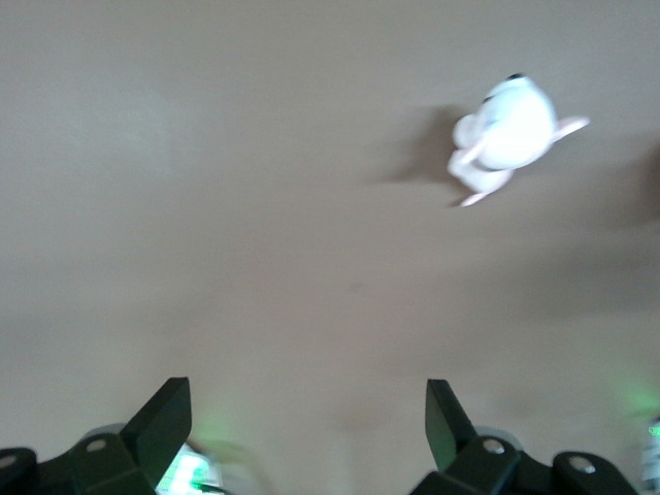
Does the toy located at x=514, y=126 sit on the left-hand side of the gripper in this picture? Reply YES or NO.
NO

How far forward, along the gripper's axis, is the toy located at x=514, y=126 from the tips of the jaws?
~0.327 m

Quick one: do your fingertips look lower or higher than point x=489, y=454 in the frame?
higher

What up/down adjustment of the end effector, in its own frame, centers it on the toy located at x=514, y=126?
up 0.184 m

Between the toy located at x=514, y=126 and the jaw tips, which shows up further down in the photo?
the jaw tips

